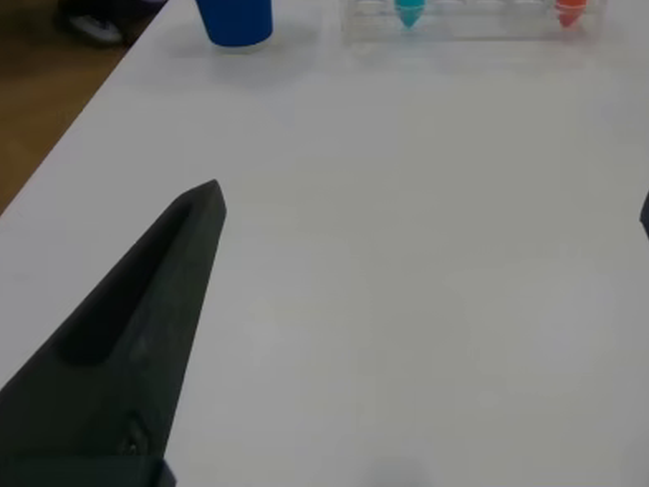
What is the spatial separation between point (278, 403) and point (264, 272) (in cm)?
8.0

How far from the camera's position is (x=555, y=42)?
0.47 metres

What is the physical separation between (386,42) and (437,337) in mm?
324

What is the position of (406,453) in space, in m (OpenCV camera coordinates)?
(0.035, 0.088, 0.225)

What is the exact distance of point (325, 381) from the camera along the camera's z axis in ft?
0.83

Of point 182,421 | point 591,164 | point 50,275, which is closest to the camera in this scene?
point 182,421

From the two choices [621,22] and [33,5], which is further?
[33,5]

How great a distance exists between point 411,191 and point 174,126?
0.19 meters

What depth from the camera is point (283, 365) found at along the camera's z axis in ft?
0.86

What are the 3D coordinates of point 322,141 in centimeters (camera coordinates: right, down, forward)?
(-0.1, -7.3, 38.5)

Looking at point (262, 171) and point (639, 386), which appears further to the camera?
point (262, 171)

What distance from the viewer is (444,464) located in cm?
21.9

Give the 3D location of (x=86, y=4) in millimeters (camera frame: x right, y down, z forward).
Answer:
(-889, -907, 2101)

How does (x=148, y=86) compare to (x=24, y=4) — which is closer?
(x=148, y=86)

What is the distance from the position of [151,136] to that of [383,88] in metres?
0.18

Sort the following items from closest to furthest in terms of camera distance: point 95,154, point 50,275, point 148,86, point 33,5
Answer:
point 50,275, point 95,154, point 148,86, point 33,5

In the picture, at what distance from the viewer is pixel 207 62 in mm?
482

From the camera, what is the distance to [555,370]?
0.793 ft

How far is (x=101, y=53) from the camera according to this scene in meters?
2.15

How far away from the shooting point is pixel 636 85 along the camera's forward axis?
0.41m

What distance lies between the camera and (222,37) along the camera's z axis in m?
0.48

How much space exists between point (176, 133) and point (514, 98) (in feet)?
0.85

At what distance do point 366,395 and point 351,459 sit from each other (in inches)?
1.17
